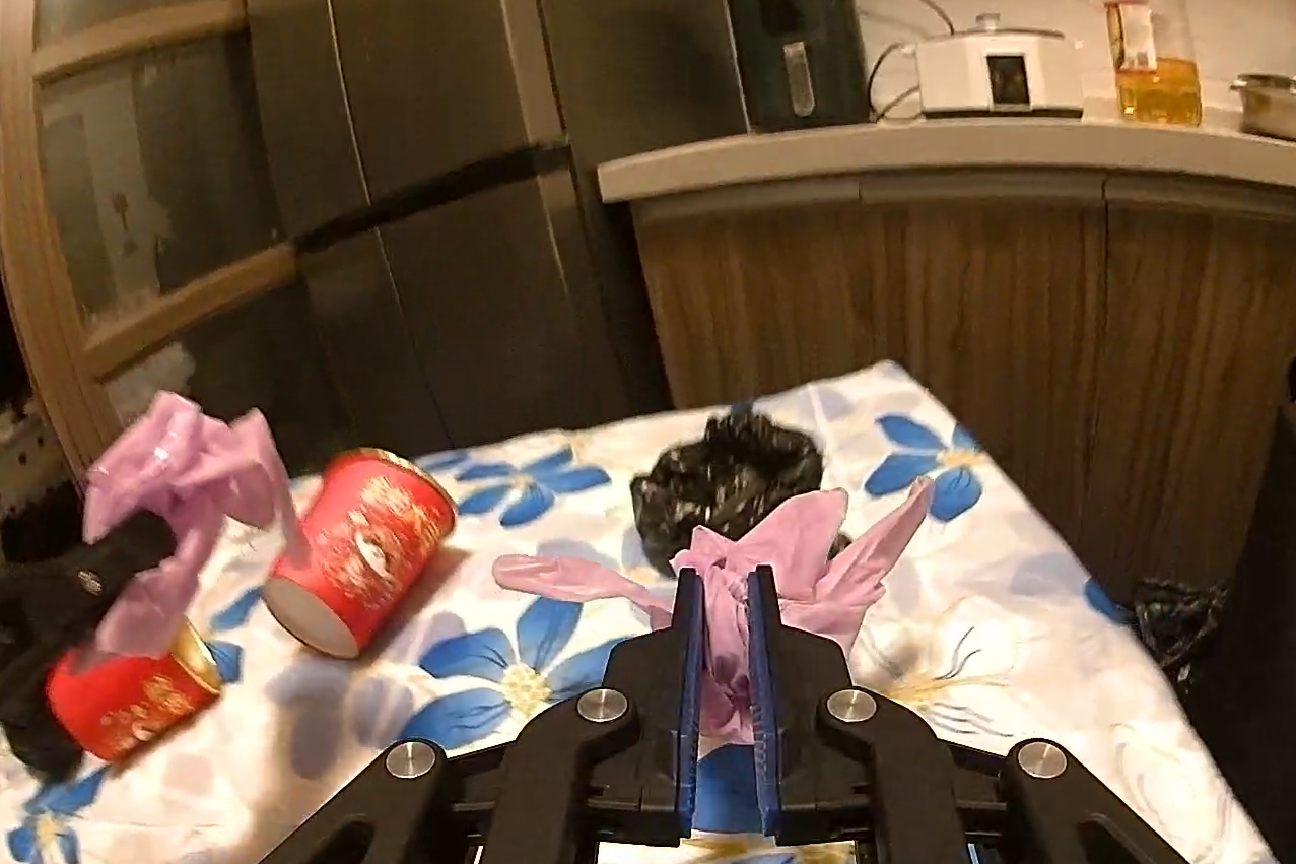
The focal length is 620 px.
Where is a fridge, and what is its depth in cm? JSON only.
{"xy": [485, 6], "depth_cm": 58.6}
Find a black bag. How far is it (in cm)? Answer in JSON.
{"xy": [722, 482], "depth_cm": 25.9}
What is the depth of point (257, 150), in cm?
94.8
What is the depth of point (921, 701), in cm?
18.5
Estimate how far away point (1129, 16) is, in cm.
64.3
